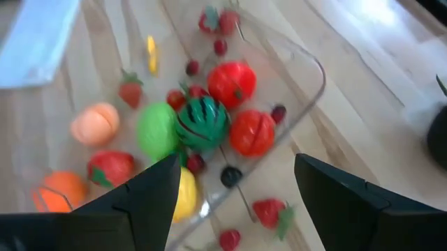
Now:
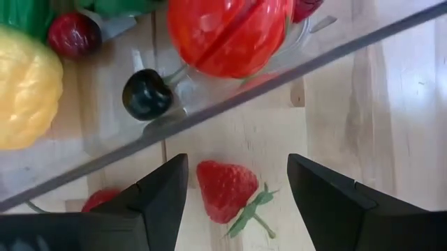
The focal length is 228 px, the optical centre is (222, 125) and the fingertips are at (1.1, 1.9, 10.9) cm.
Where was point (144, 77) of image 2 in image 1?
[228, 169]
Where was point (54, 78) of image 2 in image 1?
[194, 182]
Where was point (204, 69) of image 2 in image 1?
[251, 154]
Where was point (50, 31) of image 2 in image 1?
[187, 164]
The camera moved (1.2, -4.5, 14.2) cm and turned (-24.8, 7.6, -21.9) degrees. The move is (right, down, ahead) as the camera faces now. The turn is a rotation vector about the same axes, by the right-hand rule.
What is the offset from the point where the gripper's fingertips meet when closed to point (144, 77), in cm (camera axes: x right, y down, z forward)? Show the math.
In image 1: (228, 169)
Lens distortion: small
Without the rotation = (228, 169) rotated by (24.8, -7.6, 21.9) degrees = (200, 64)
Disparity in x = 200 − 144 = 56 px
Pixels from centre = 200 − 222 = -22 px
Depth = (focal length × move right − pixels from centre × move ahead) ÷ disparity = (228 × 1.2 − (-22) × 14.2) ÷ 56 = (273.6 − (-312.4)) ÷ 56 = 586 ÷ 56 = 10.5 cm
Right of the camera = (x − centre x) × depth ÷ focal length = (144 − 222) × 10.5 ÷ 228 = -3.6 cm
Down from the camera = (y − centre y) × depth ÷ focal length = (77 − 125) × 10.5 ÷ 228 = -2.2 cm
Offset = (right, down, depth) − fingertips = (-3.6, -2.2, 10.5) − (1.1, 1.9, 10.9) = (-4.7, -4.1, -0.4) cm
If I closed now, would that point be between the fingertips? no
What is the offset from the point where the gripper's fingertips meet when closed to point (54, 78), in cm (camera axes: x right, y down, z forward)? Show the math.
In image 1: (194, 182)
Lens distortion: small
Without the rotation = (194, 182) rotated by (24.8, -7.6, 21.9) degrees = (162, 63)
Disparity in x = 162 − 54 = 108 px
Pixels from centre = 162 − 222 = -60 px
Depth = (focal length × move right − pixels from centre × move ahead) ÷ disparity = (228 × 1.2 − (-60) × 14.2) ÷ 108 = (273.6 − (-852)) ÷ 108 = 1125.6 ÷ 108 = 10.4 cm
Right of the camera = (x − centre x) × depth ÷ focal length = (54 − 222) × 10.4 ÷ 228 = -7.7 cm
Down from the camera = (y − centre y) × depth ÷ focal length = (78 − 125) × 10.4 ÷ 228 = -2.1 cm
Offset = (right, down, depth) − fingertips = (-7.7, -2.1, 10.4) − (1.1, 1.9, 10.9) = (-8.8, -4.0, -0.5) cm
If I closed now, would that point be between the fingertips? no
